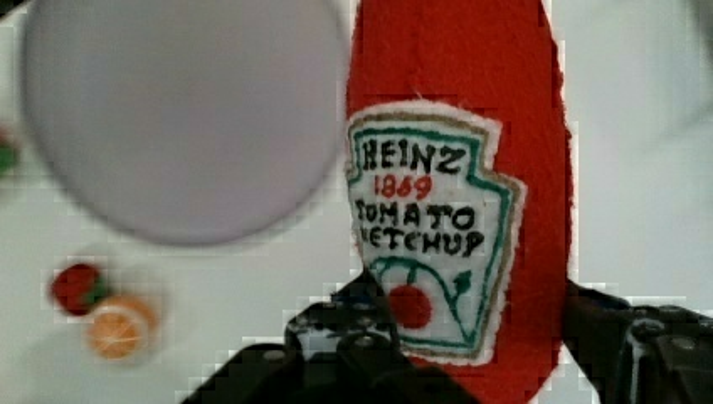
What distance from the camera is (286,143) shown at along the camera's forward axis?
0.423 m

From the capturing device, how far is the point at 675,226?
393 mm

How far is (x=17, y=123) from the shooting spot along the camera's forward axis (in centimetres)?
44.7

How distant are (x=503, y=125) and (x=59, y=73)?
1.438ft

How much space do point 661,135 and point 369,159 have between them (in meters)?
0.355

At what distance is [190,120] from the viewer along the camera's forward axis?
0.428 metres

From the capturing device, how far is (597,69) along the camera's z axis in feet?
1.362

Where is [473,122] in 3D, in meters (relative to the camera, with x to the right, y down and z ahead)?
(0.027, -0.018, 0.127)

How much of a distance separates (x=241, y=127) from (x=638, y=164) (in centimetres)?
31.5

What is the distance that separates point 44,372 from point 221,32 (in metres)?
0.312

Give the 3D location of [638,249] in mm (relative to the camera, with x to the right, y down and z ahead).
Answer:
(206, 40, 393)

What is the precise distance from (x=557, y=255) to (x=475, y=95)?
0.050m

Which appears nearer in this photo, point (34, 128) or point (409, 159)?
point (409, 159)

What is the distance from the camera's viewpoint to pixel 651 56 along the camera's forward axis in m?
0.413

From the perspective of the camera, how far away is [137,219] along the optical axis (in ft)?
1.403

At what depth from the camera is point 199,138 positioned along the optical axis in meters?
0.427

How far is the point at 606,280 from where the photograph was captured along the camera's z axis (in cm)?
39.1

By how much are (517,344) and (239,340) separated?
0.308 metres

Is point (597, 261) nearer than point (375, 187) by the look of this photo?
No

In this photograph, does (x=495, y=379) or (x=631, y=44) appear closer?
(x=495, y=379)

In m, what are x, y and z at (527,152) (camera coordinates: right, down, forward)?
(0.041, -0.011, 0.131)
